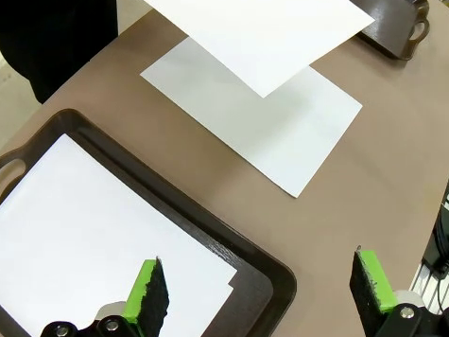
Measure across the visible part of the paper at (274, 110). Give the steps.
Physical size ~ 29.5 cm
Edge pixels: (183, 40), (329, 152)
Apparent size = sqrt((329 - 183)**2 + (152 - 40)**2) = 184 px
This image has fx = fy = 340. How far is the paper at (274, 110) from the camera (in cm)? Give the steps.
Depth = focal length * physical size / apparent size = 340 * 29.5 / 184 = 54.5 cm
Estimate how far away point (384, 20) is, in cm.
64.6
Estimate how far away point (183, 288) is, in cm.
39.1
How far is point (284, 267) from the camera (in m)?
0.417
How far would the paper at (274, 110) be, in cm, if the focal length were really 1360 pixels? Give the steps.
Depth = focal length * physical size / apparent size = 1360 * 29.5 / 184 = 218.0 cm
